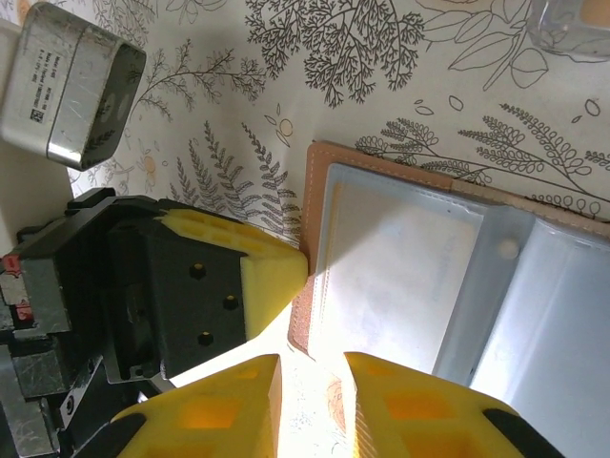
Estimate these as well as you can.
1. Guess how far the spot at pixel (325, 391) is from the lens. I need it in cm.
19.4 centimetres
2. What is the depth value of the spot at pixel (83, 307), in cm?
11.6 centimetres
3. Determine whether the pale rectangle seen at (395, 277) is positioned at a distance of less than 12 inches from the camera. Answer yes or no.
yes
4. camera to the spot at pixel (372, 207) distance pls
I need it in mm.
132 millimetres
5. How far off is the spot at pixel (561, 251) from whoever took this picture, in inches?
3.9 inches
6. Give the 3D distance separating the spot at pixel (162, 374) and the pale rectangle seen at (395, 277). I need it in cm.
9.5 centimetres
